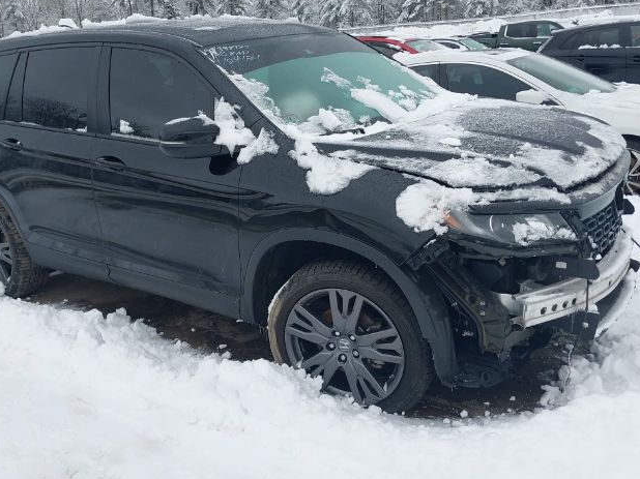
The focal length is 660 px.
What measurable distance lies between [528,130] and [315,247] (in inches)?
53.6

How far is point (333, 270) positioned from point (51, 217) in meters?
2.28

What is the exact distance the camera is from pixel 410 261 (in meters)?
2.99

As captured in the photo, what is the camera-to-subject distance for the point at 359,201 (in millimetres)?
3112

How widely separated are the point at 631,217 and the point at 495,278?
3176 millimetres

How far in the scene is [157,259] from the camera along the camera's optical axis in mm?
3903

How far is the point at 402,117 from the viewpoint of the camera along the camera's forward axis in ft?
13.0

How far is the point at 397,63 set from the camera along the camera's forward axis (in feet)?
16.0

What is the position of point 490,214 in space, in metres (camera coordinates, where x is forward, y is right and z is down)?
(2.93, 0.74, -0.11)

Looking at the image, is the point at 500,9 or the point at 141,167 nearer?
the point at 141,167

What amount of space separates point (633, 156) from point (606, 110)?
523 millimetres

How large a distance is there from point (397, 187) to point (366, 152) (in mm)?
323

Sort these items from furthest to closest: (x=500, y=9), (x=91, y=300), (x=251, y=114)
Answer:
(x=500, y=9)
(x=91, y=300)
(x=251, y=114)

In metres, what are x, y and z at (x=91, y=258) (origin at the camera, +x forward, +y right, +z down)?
(4.28, -1.51, 0.12)

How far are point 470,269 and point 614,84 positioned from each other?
18.5 feet

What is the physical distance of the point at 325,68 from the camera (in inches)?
161

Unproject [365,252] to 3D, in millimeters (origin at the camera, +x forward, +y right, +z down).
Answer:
(3108, 209, 62)

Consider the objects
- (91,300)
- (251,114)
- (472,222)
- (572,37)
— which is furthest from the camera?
(572,37)

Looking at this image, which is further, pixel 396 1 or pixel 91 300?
pixel 396 1

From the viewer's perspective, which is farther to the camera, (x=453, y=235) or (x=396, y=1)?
(x=396, y=1)

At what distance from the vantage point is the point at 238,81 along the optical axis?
362 centimetres

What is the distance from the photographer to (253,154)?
11.2 ft

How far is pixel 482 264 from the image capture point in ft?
10.00
